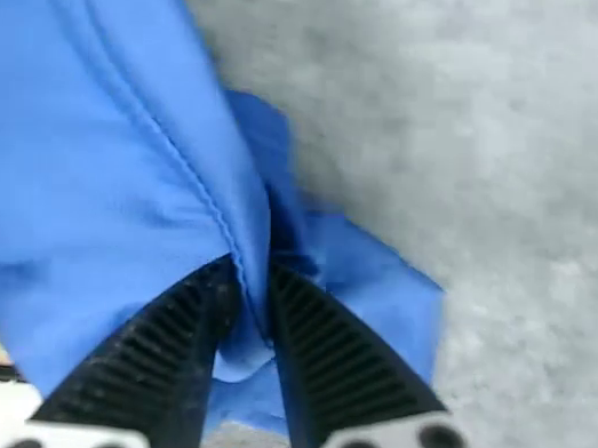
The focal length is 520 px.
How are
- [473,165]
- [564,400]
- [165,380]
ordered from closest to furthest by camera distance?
[165,380], [473,165], [564,400]

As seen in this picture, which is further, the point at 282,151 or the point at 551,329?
the point at 551,329

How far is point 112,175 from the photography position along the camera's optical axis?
15.2 cm

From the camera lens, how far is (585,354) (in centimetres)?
20.8

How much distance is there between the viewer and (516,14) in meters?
0.13

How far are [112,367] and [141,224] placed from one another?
0.07m

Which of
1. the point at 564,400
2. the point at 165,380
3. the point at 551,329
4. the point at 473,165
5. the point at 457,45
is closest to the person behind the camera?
the point at 165,380

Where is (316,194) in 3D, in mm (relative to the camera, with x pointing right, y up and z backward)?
(6, 10, -169)

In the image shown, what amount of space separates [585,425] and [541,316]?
79 millimetres

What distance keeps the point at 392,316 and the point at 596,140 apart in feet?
0.26

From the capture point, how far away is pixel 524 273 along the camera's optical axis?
18.4cm

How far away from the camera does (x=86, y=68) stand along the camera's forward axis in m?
0.14

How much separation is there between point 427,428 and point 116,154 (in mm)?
112

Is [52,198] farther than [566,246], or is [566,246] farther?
[566,246]

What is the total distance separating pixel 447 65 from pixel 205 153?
70 millimetres

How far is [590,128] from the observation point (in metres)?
0.15

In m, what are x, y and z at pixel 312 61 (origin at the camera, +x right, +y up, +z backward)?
(0.004, 0.045, -0.143)

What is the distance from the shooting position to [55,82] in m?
0.14

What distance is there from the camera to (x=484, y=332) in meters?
0.20

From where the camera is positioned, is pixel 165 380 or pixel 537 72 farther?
pixel 537 72

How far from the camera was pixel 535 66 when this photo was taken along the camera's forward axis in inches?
5.50

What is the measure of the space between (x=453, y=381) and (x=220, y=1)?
6.88 inches

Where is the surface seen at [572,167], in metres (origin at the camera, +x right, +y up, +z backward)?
(0.081, 0.017, -0.158)
